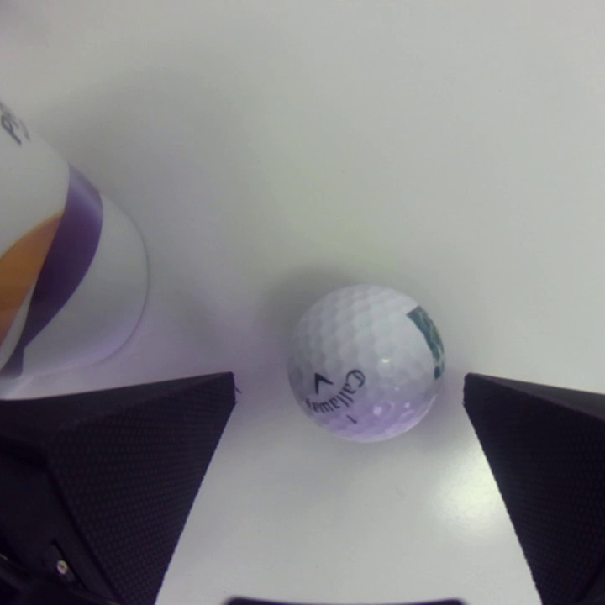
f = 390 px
The width across the ball works out to 4.1 centimeters.
